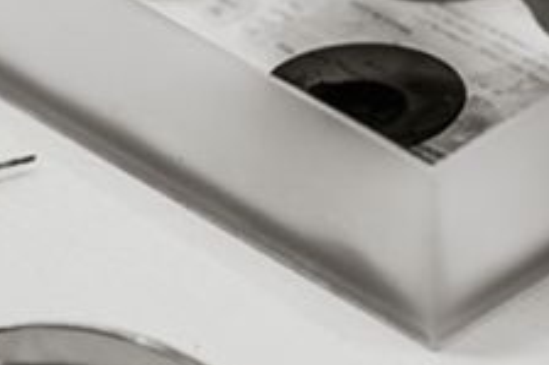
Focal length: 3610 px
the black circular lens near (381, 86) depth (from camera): 96.8 centimeters
